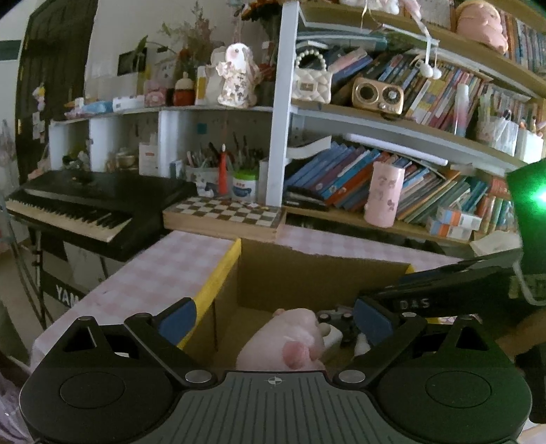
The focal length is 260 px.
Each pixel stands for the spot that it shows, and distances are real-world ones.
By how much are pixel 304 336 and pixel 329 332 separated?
0.103 m

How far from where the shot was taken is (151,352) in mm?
66

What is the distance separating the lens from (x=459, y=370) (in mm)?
50

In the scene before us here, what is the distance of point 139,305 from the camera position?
1.164ft

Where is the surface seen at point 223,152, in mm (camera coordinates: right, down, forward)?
(-134, -188, 685)

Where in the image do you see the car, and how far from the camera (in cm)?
(334, 318), 31.3 cm

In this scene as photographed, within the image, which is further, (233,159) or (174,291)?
(233,159)

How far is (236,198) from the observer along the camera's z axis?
80.4cm

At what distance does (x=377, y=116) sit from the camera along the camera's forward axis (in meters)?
0.573

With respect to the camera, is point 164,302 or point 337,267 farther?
point 164,302

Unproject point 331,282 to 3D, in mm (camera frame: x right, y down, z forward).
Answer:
(78, 81, 336)

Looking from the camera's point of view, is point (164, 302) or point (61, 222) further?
point (61, 222)

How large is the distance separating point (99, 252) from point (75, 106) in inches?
32.35

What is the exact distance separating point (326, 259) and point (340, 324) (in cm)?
8.6

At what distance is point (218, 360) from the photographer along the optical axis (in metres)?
0.285

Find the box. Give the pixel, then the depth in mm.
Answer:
(219, 278), 268 mm

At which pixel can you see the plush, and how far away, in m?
(293, 338), 0.191 m

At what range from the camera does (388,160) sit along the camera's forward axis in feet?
2.215

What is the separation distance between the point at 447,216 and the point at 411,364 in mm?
724

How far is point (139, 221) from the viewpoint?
0.582 m
